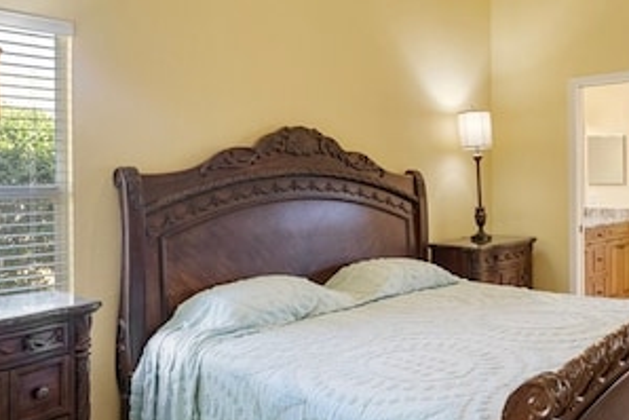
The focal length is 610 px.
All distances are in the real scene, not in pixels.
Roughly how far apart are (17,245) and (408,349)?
1793 mm

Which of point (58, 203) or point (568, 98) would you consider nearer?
point (58, 203)

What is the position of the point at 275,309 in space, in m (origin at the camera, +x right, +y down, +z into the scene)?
(-0.16, 0.47, 2.93)

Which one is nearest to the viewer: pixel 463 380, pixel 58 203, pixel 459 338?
pixel 463 380

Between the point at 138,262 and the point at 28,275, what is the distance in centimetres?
45

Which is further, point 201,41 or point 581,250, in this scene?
point 581,250

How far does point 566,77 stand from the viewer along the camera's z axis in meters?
4.50

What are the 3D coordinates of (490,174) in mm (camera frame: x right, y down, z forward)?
(1540, -310, 5099)

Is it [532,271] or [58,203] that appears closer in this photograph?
[58,203]

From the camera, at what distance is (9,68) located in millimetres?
2911

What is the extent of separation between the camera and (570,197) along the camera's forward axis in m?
4.50

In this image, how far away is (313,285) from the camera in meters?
3.23

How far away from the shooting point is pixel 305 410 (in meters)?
2.04

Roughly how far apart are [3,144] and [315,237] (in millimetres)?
1628

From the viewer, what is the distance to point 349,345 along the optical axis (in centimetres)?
247

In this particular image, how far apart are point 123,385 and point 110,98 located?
1363 millimetres

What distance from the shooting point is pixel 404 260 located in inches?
150

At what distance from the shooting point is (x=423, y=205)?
435 cm

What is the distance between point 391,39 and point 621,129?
350 cm

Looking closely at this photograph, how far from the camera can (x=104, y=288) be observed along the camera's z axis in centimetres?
313

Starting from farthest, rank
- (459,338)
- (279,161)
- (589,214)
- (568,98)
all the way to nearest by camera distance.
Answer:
(589,214), (568,98), (279,161), (459,338)

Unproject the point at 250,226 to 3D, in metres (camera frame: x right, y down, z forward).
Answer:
(-0.32, 0.09, 3.46)

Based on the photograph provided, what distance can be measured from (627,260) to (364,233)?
3566mm
